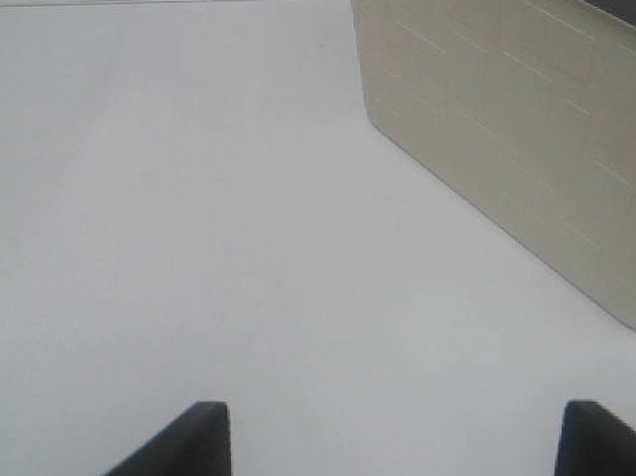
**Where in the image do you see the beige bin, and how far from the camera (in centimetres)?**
(591, 153), 35.6 centimetres

